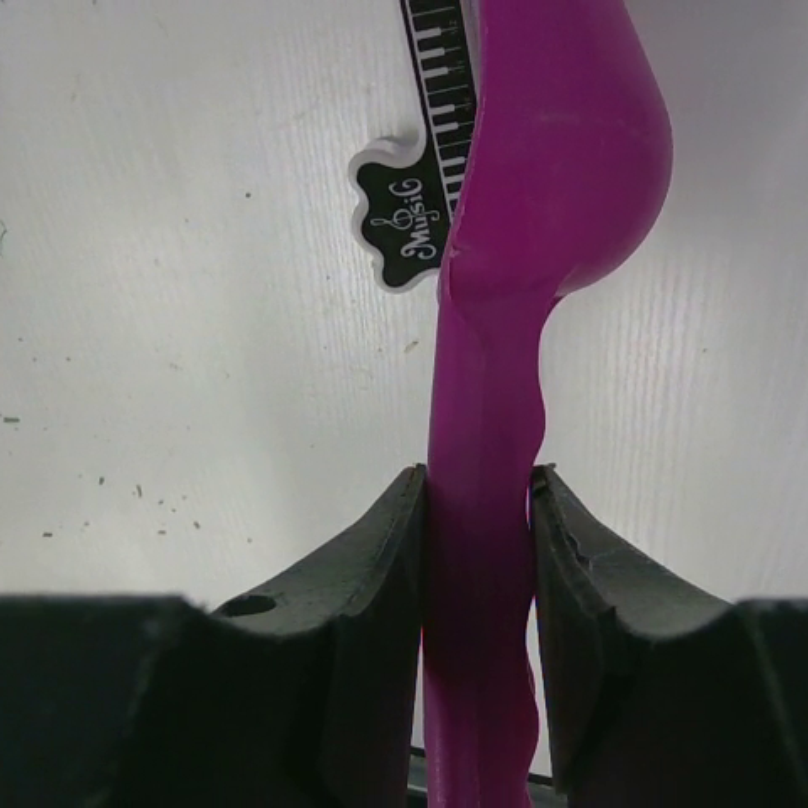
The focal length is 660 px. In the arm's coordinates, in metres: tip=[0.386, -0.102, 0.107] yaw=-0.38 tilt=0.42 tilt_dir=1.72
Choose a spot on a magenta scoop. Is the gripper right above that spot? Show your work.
Magenta scoop: pixel (564, 189)
Where the gripper would land: (479, 480)
Gap right in the image: about 0.015 m
Gap up in the image: about 0.063 m
Image right, in the arm's axes = (cos(yaw), sin(yaw)) = (cos(-0.38), sin(-0.38)) = (0.929, -0.371)
Image up, in the arm's axes = (-sin(yaw), cos(yaw)) = (0.371, 0.929)
Move = gap right * image right + gap up * image up = 0.015 * (0.929, -0.371) + 0.063 * (0.371, 0.929) = (0.037, 0.053) m
Target = tip + move = (0.386, -0.102) + (0.037, 0.053) = (0.423, -0.049) m
Distance to move = sqrt(0.037^2 + 0.053^2) = 0.065 m
Lined up (within 0.02 m)? 0.065 >= 0.02, so no
